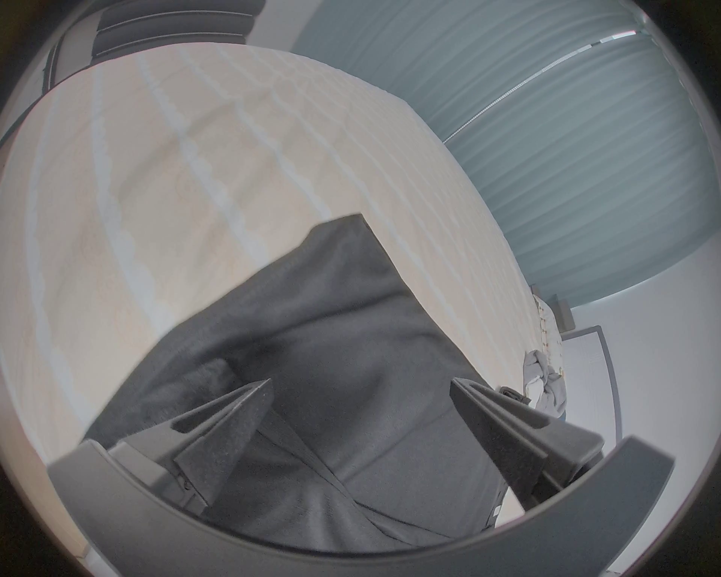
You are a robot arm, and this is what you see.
Prompt: If I'm looking through this camera, how far away is pixel [408, 409]?
Options: 71 millimetres | 16 millimetres | 147 millimetres | 34 millimetres
Response: 147 millimetres

Prompt: Pick the nearer of pixel [390, 222] and pixel [474, 313].
Options: pixel [390, 222] | pixel [474, 313]
Response: pixel [390, 222]

Prompt: Camera-to-pixel [419, 462] range?
Options: 255 millimetres | 73 millimetres | 136 millimetres
Response: 136 millimetres

Prompt: Do you think pixel [462, 192] or pixel [329, 304] is closer to the camera?
Options: pixel [462, 192] | pixel [329, 304]
Response: pixel [329, 304]

Prompt: Are the camera and pixel [454, 239] separated by more than 100 millimetres?
Options: No | Yes
Response: Yes

Prompt: Give me the direct distance from pixel [419, 462] to pixel [454, 239].
Options: 590 millimetres | 220 millimetres | 360 millimetres
Response: 360 millimetres

